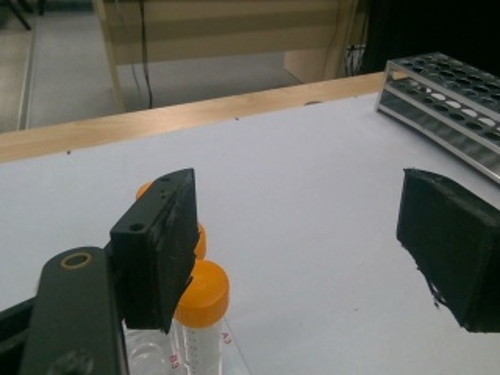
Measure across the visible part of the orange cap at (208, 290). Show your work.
Real span ≈ 2.2 cm
Opposite edges: (193, 327), (219, 265)
Span in pixels = √((219 − 193)² + (327 − 265)²) = 67 px
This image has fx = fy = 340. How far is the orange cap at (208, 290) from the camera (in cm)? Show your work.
Distance from the camera = focal length × real span / span in pixels = 340 × 2.2 / 67 = 11.2 cm
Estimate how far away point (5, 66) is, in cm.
212.1
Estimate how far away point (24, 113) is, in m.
1.711
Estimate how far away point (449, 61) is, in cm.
45.2
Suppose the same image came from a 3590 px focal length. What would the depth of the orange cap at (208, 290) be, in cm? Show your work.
Distance from the camera = focal length × real span / span in pixels = 3590 × 2.2 / 67 = 117.9 cm
